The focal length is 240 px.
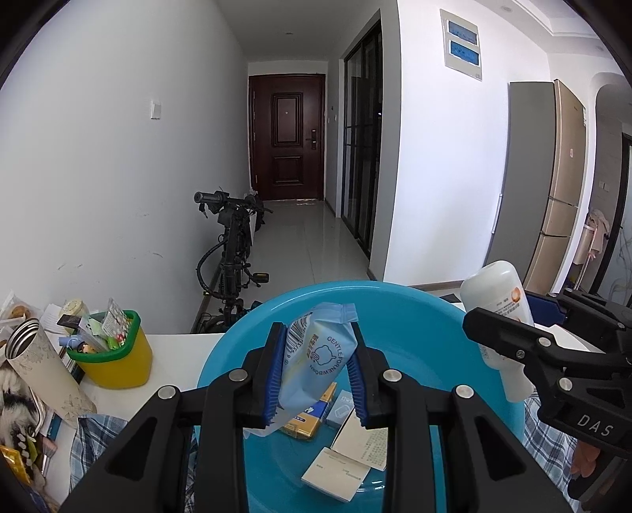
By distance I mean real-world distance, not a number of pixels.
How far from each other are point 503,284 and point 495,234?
6.448 feet

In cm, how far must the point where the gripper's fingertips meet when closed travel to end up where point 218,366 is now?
15.2

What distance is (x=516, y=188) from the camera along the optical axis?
3.993 feet

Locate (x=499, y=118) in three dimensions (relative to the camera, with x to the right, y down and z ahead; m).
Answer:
(1.302, -1.050, 1.099)

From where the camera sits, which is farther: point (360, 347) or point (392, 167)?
point (392, 167)

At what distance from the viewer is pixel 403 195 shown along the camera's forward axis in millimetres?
1373

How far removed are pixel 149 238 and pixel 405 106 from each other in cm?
149.4

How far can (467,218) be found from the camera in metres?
1.482

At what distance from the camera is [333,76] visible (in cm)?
257.8

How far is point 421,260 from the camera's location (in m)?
1.625

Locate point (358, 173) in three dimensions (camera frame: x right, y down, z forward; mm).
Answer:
(456, -1001, 2449)

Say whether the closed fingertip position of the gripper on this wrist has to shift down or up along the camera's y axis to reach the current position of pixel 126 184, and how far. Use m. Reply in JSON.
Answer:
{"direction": "up", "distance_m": 0.345}

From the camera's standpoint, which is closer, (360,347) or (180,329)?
(360,347)

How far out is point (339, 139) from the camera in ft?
9.188

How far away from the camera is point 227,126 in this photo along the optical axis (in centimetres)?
208.9

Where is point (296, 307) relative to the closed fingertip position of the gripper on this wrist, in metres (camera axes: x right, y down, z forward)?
(-0.026, 0.020, 0.191)

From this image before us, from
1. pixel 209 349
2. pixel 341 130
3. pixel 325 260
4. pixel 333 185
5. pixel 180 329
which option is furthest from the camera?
pixel 333 185

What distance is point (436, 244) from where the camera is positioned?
1566 millimetres

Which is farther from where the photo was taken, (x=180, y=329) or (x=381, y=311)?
(x=180, y=329)

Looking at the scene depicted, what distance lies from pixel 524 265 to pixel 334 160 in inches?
105.87

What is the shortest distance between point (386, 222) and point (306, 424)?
1.463 metres

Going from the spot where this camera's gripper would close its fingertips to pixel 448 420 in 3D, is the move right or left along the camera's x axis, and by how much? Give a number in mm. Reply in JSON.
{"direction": "right", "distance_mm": 45}

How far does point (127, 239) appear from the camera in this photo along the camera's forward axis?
712mm

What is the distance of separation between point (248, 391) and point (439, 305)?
0.998 feet

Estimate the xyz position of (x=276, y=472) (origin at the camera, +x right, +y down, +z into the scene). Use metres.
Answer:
(-0.041, 0.216, 0.184)

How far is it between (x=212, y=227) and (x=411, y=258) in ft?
5.037

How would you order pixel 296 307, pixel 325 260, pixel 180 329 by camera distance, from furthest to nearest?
pixel 325 260, pixel 180 329, pixel 296 307
